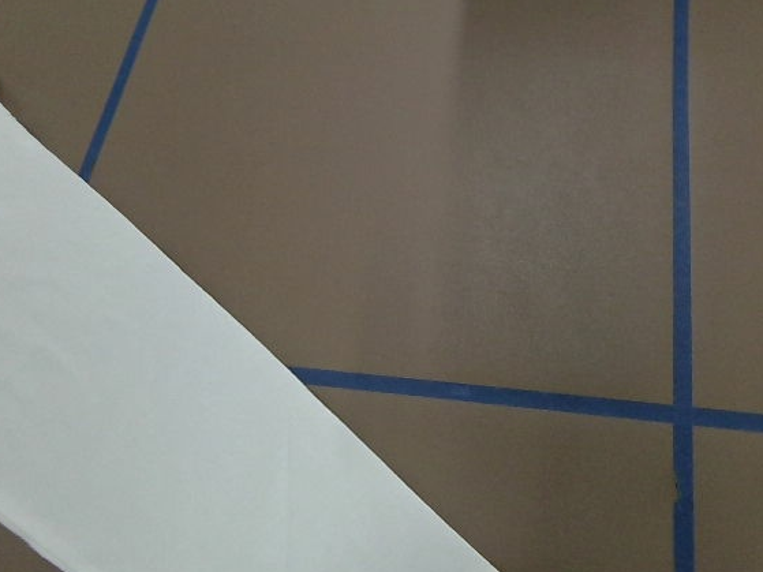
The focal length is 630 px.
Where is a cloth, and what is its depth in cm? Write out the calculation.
Pixel: (160, 456)
Opposite edges: (52, 560), (255, 341)
Span in pixels = √((255 - 52)² + (560 - 341)²) = 299 px
Physical span ≈ 16.2 cm
Depth = focal length · physical span / span in pixels = 630 · 16.2 / 299 = 34.1 cm
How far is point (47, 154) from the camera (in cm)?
44.7
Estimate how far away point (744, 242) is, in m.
0.371
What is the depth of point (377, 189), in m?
0.410
